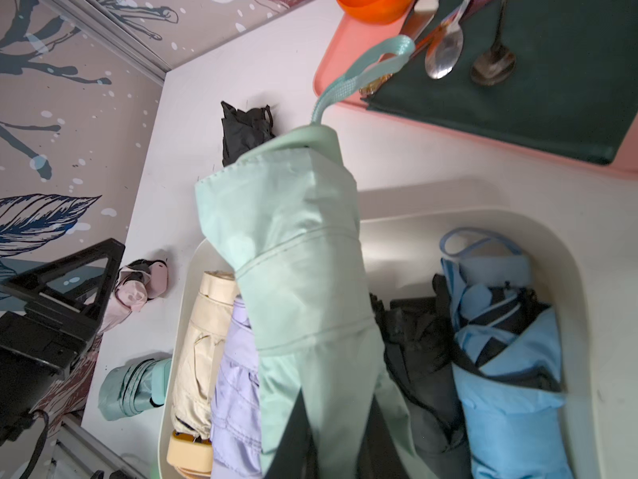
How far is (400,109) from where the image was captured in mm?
305

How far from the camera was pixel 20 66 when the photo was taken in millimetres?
507

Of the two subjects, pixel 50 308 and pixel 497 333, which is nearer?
pixel 497 333

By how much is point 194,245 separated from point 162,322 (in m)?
0.13

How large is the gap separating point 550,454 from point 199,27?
31.01 inches

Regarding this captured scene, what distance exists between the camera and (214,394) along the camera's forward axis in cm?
23.8

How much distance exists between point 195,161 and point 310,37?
285 mm

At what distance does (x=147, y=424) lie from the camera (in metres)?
0.43

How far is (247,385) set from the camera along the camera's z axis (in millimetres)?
229

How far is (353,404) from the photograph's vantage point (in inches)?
2.98

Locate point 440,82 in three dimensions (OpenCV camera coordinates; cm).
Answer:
(13.4, -16.2, 28.8)

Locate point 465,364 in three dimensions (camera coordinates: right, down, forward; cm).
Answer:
(10.0, 8.0, 17.9)

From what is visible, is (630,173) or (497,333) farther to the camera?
(630,173)

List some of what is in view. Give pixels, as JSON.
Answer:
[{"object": "mint umbrella", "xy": [300, 268]}]

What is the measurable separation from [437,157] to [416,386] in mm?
210

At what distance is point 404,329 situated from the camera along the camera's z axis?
0.673ft

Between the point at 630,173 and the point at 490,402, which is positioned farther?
the point at 630,173

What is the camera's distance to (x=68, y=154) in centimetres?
56.3
